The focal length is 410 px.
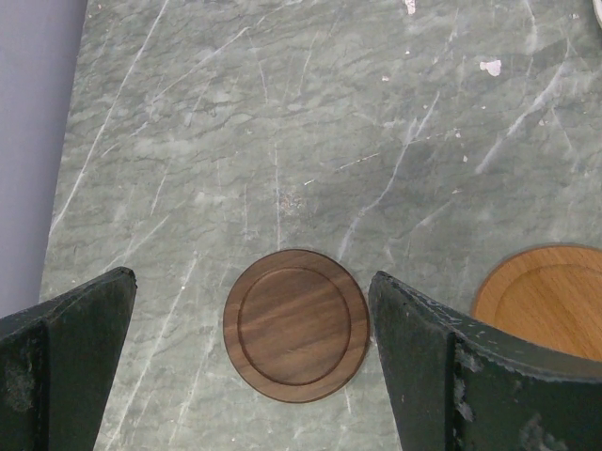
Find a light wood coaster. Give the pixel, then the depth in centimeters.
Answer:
(574, 304), 21.7 centimeters

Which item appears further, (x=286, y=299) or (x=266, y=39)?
(x=266, y=39)

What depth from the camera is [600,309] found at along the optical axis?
214mm

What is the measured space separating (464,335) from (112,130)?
0.310 m

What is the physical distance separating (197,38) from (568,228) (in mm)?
285

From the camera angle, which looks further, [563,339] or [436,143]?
[436,143]

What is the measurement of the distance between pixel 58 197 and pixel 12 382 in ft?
0.922

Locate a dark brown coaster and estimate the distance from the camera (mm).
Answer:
(296, 325), 243 mm

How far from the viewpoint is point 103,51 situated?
336mm

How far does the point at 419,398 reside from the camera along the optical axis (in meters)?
0.103

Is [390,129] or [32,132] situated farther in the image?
[32,132]

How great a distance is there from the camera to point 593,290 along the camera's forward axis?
0.710ft

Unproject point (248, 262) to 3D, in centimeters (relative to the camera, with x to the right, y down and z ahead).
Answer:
(-3.5, 2.4, 26.5)

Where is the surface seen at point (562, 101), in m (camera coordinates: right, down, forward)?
(0.150, -0.072, 0.247)

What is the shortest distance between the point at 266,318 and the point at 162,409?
0.094 m

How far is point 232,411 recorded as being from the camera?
246mm

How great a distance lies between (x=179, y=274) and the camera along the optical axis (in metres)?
0.274

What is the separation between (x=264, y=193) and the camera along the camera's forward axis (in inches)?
10.78

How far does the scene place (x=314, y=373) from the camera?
0.769 ft
